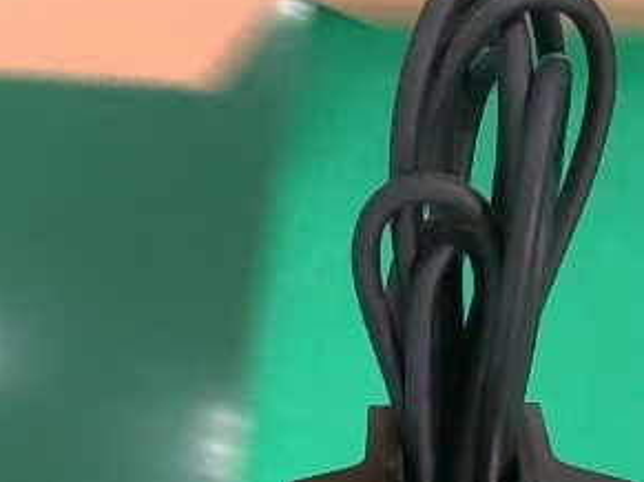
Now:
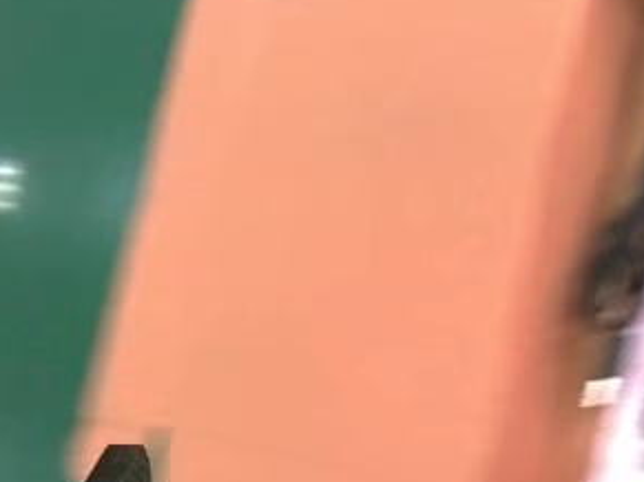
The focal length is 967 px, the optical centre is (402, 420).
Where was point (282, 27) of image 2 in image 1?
out of view
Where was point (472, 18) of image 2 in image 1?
out of view
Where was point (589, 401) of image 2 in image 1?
out of view
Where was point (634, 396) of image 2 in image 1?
out of view
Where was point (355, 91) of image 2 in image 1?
out of view
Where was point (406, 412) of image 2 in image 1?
out of view
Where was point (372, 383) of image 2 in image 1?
out of view
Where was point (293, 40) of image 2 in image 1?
out of view
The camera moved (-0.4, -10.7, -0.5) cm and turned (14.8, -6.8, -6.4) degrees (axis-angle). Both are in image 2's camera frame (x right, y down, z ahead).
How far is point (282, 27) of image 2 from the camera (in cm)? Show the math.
In image 1: out of view, so can't triangulate
Depth ≈ 48.6 cm
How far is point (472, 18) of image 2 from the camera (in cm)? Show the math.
In image 1: out of view, so can't triangulate
Depth ≈ 42.1 cm
